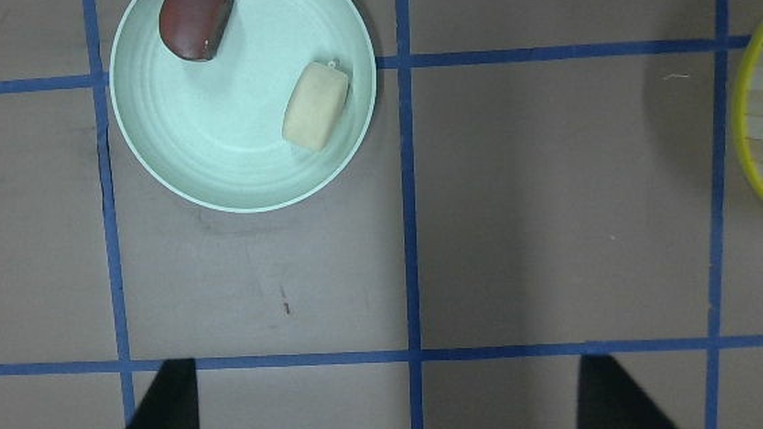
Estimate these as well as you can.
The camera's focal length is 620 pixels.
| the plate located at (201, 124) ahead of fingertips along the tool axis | 0.339 metres |
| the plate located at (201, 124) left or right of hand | left |
